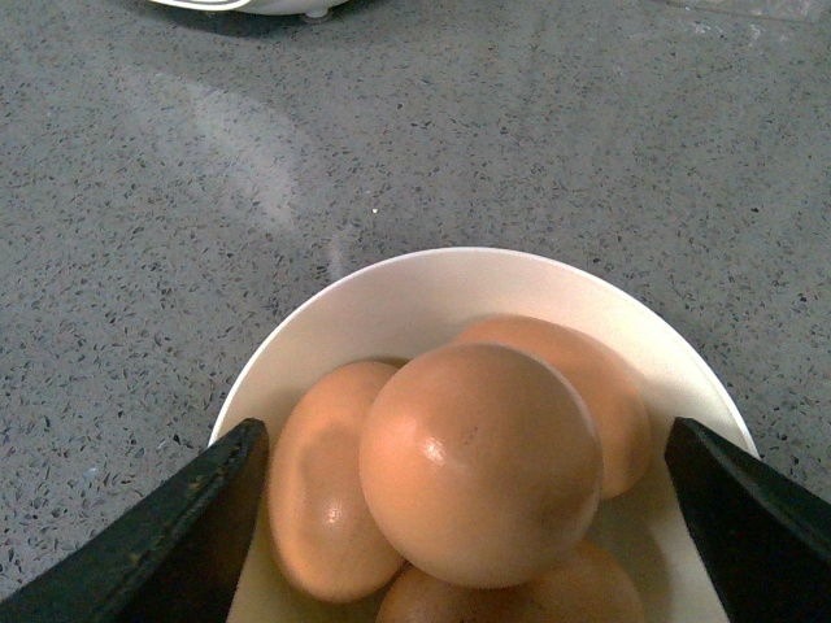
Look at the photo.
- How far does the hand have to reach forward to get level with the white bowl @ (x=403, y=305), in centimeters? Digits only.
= 4.3
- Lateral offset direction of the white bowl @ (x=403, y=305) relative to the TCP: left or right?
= left
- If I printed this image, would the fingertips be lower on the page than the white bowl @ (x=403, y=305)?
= yes
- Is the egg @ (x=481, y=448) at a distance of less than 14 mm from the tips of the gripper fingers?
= no
